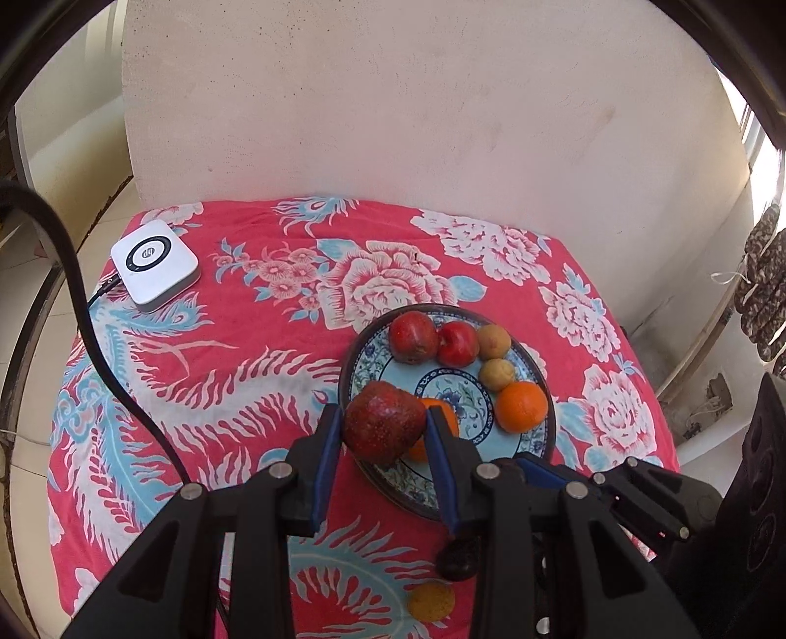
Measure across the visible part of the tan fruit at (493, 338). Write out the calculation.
True size ≈ 2.3 cm
Edge pixels: (492, 324), (496, 358)
Apparent size = sqrt((496 - 492)^2 + (358 - 324)^2) = 34 px
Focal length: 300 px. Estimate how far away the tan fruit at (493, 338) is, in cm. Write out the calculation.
Depth = focal length * true size / apparent size = 300 * 2.3 / 34 = 20.3 cm
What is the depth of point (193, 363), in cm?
15.9
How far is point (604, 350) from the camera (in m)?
0.26
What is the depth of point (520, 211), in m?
0.34
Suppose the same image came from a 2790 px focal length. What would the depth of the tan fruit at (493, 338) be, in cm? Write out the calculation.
Depth = focal length * true size / apparent size = 2790 * 2.3 / 34 = 188.7 cm
